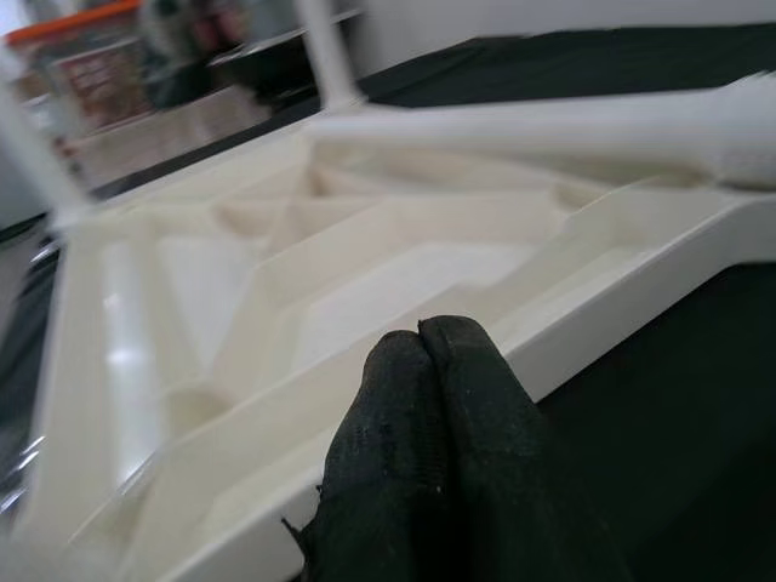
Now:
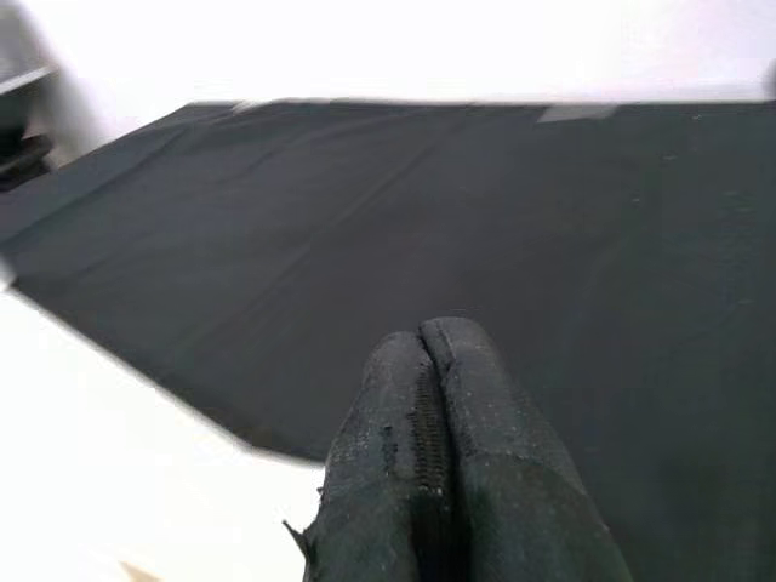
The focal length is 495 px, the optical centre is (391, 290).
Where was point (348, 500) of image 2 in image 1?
on the gripper
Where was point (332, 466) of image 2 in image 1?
on the gripper
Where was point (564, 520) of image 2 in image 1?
on the gripper
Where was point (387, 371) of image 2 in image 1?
on the gripper
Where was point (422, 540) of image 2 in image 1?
on the gripper
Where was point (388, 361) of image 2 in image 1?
on the gripper
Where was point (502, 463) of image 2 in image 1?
on the gripper
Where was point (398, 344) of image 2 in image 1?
on the gripper
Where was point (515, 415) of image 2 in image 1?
on the gripper
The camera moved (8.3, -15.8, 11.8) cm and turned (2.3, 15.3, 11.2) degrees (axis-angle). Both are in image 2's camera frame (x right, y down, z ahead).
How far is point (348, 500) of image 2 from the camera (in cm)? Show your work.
Match in image 1: it moves with the camera, so can't triangulate
Depth by eye ≈ 5.8 cm
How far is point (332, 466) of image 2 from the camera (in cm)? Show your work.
Match in image 1: it moves with the camera, so can't triangulate
Depth by eye ≈ 6.6 cm
